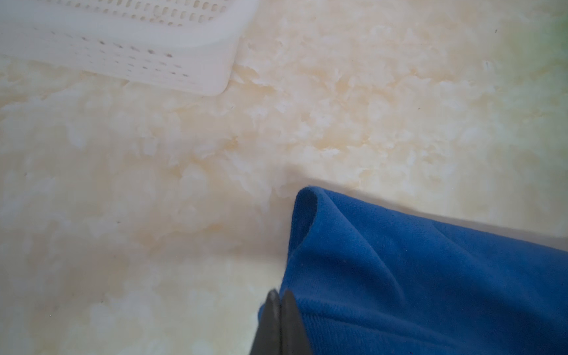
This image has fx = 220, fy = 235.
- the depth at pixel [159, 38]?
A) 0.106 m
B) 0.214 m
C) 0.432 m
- A
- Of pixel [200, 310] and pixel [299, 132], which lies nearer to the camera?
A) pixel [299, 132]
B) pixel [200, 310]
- B
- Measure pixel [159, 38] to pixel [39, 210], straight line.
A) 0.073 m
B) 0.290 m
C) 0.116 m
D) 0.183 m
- D
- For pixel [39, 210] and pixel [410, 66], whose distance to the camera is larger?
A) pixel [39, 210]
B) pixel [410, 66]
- B
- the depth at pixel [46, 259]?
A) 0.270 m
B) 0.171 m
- B
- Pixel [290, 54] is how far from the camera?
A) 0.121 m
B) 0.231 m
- B
